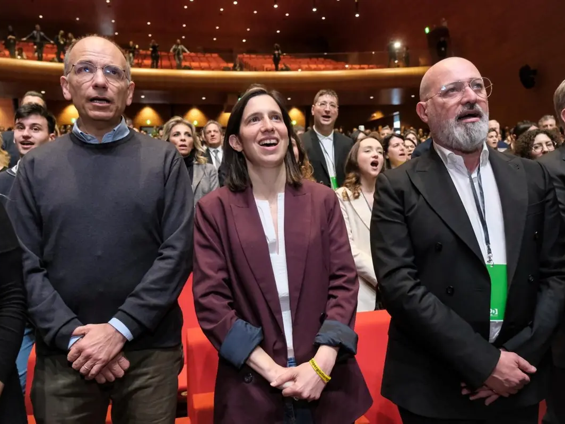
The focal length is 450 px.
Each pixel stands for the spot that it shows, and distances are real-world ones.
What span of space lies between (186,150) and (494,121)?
373cm

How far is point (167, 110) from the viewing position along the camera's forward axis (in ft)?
54.7

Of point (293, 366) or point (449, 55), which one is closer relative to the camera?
point (293, 366)

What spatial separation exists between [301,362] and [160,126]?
1516 centimetres

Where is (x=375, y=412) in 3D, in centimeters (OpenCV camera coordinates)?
(43, 93, 209)

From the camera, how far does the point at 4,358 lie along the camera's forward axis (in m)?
1.19

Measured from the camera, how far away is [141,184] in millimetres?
1567

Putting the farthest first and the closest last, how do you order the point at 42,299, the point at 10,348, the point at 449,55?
the point at 449,55 > the point at 42,299 > the point at 10,348

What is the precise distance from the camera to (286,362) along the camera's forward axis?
144 centimetres

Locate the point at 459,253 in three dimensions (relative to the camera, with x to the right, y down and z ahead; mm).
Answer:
(582, 136, 1485)

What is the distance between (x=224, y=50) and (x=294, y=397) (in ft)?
56.2

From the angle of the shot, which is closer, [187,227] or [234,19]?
[187,227]

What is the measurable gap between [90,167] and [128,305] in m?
0.50

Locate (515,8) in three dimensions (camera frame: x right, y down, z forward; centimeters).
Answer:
(577, -505, 1122)

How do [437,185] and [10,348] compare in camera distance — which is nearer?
[10,348]

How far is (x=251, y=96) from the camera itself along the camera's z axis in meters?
1.69

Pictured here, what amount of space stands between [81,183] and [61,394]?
70cm

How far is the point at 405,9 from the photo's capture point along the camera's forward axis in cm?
1445

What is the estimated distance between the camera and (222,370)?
1.47 meters

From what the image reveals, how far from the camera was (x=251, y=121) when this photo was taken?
1.66 meters

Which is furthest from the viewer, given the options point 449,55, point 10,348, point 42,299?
point 449,55

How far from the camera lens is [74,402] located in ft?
4.80

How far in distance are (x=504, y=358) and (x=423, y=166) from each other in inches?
26.9
